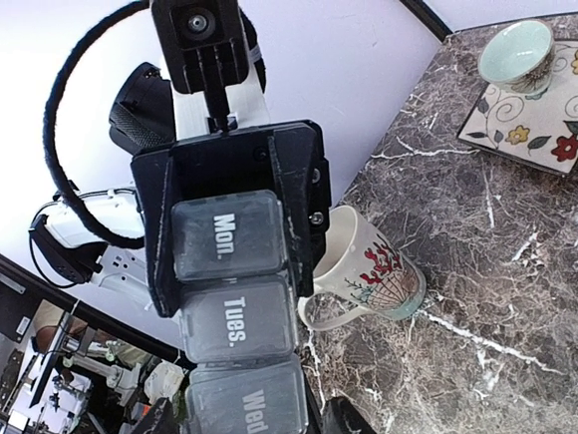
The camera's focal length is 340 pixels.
In gripper terms, how much left/right and up/down until the tool tip points at the floral square plate @ (532,130), in millimeters? A rough figure will do. Number only. Positive means left and down. [-338, -78]
How much farther forward along the gripper's axis is the floral square plate @ (532,130) than the fingertips, in millimeters? A rough figure will do. Number only. 265
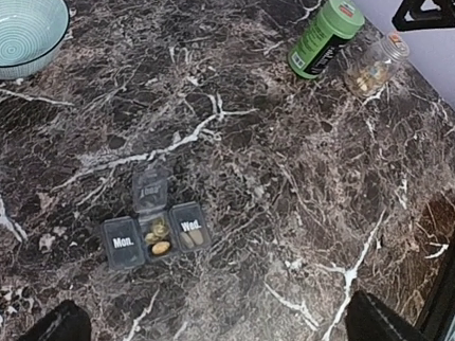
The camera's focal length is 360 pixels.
In gripper terms, how much left/right and up/down until the tool tip points at the bottle @ (339,20), in millimeters? A rough figure will do. Number only. Count left and down as positive. [-136, -44]
How much farther forward along the gripper's axis is the bottle @ (339,20) than the fingertips, in millimeters? A rough figure will do. Number only. 325
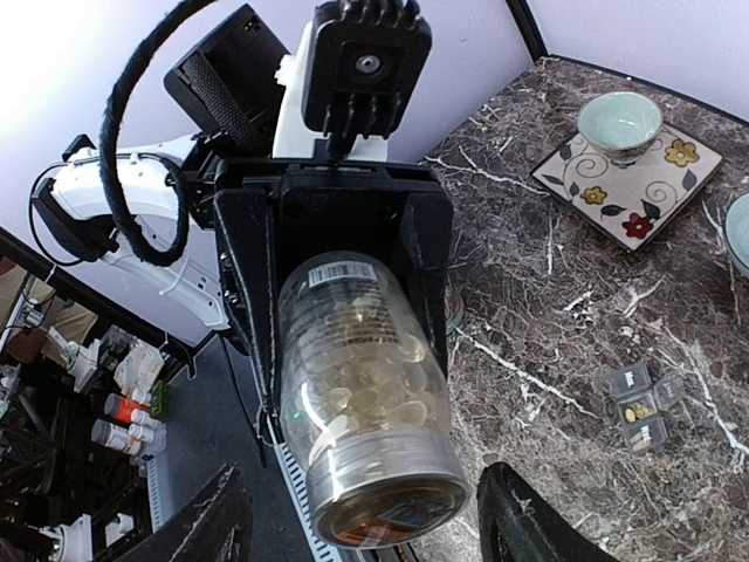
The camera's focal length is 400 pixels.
How much farther forward along the gripper's axis is the lid @ (630,379) than the fingertips, in millimeters? A rough figure will do. Number only. 187
